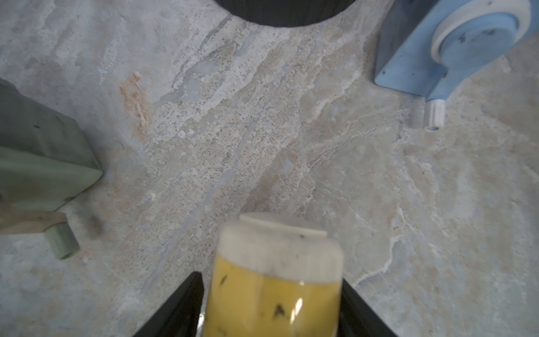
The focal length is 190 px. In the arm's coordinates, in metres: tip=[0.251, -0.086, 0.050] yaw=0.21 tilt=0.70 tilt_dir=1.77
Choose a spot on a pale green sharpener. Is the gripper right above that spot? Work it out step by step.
Pale green sharpener: pixel (44, 163)
Where the gripper would land: (265, 278)
Gap right in the image ≈ -0.120 m
Gap up in the image ≈ 0.055 m
Image right, in the arm's axes = (cos(yaw), sin(yaw)) = (cos(0.21), sin(0.21)) = (0.978, 0.208)
Image up, in the arm's axes = (-sin(yaw), cos(yaw)) = (-0.208, 0.978)
Move = gap right * image right + gap up * image up = -0.120 * (0.978, 0.208) + 0.055 * (-0.208, 0.978) = (-0.129, 0.029) m
Target = tip + move = (0.251, -0.086) + (-0.129, 0.029) = (0.122, -0.057) m
Length of the move = sqrt((-0.129)^2 + 0.029^2) = 0.132 m
Lined up (within 0.02 m)? 0.132 >= 0.02, so no
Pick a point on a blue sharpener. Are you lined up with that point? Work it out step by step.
Blue sharpener: pixel (452, 49)
Where the gripper would land: (265, 278)
Gap right in the image ≈ 0.100 m
Gap up in the image ≈ 0.110 m
Image right, in the arm's axes = (cos(yaw), sin(yaw)) = (cos(0.21), sin(0.21)) = (0.978, 0.208)
Image up, in the arm's axes = (-sin(yaw), cos(yaw)) = (-0.208, 0.978)
Move = gap right * image right + gap up * image up = 0.100 * (0.978, 0.208) + 0.110 * (-0.208, 0.978) = (0.075, 0.128) m
Target = tip + move = (0.251, -0.086) + (0.075, 0.128) = (0.326, 0.042) m
Length of the move = sqrt(0.075^2 + 0.128^2) = 0.148 m
Lined up (within 0.02 m)? 0.148 >= 0.02, so no
